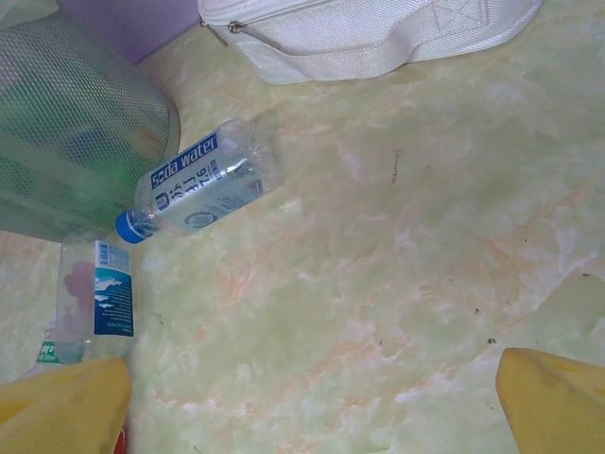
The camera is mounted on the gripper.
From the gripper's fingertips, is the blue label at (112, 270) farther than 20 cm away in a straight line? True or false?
True.

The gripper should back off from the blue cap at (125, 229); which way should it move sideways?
Right.

